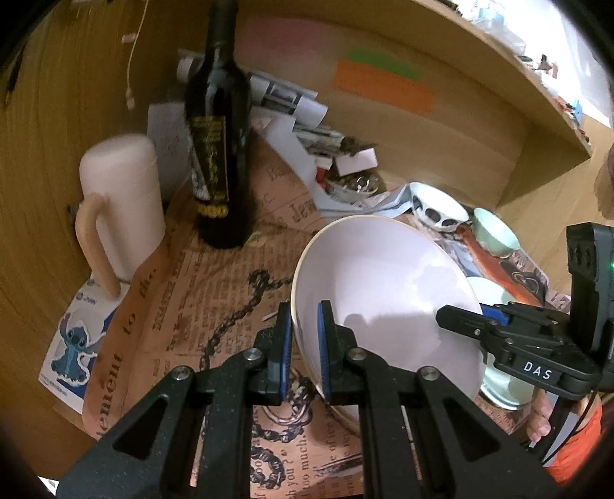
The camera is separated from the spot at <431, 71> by 12.4 inches.
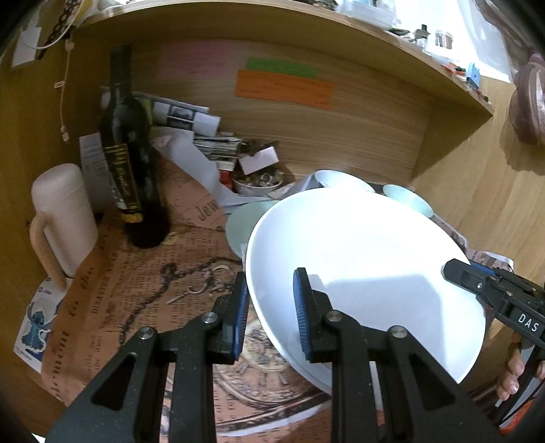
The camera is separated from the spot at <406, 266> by 6.3 inches.
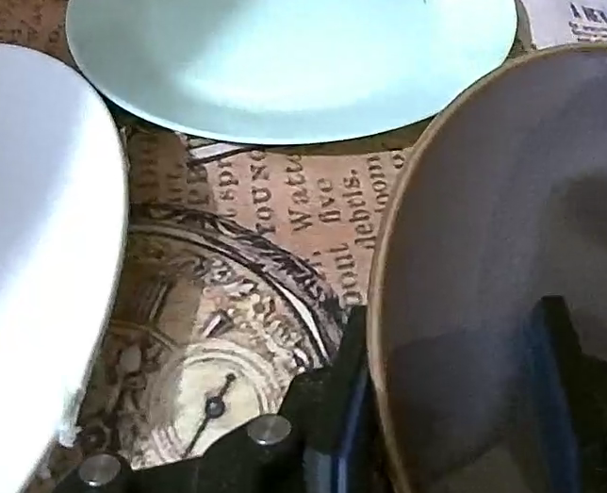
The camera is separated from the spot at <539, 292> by 5.1 inches.
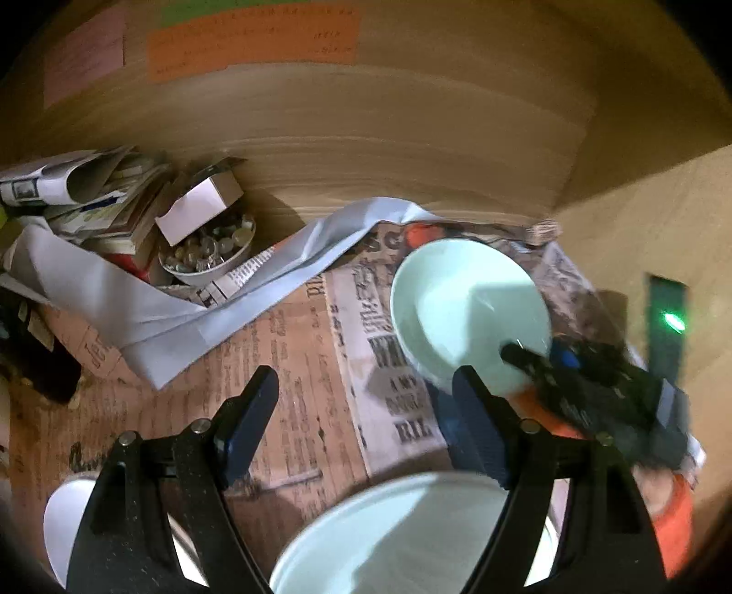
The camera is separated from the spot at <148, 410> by 6.6 inches.
